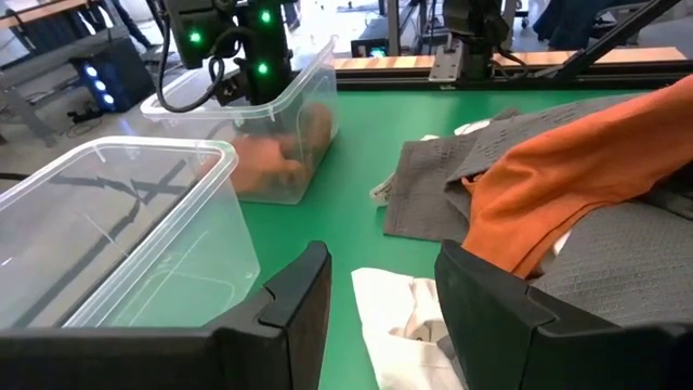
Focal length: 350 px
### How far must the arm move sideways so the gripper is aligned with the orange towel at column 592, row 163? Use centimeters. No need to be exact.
From here, 15 cm right.

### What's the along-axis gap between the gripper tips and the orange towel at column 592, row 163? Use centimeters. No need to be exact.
13 cm along the approach axis.

